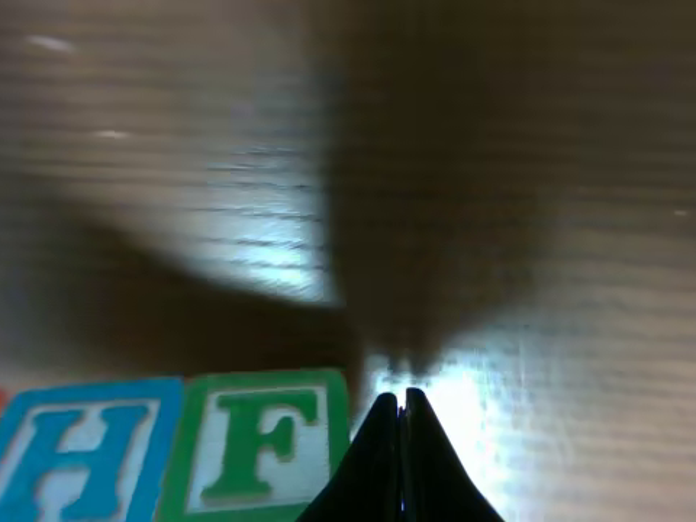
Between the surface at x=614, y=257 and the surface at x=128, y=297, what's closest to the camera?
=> The surface at x=614, y=257
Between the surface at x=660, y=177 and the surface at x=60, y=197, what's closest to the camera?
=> The surface at x=660, y=177
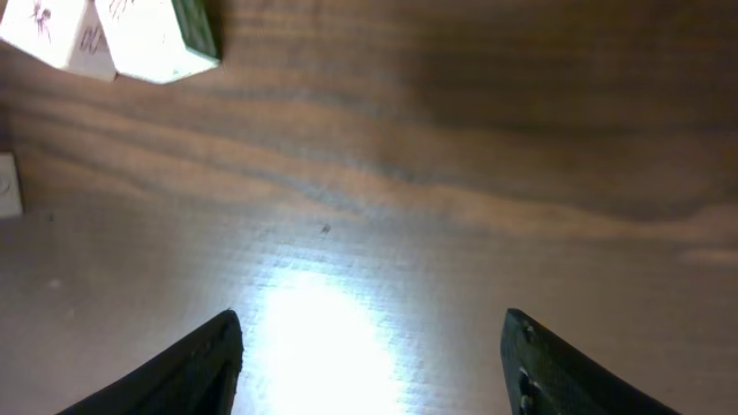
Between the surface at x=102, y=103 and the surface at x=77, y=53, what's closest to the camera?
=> The surface at x=77, y=53
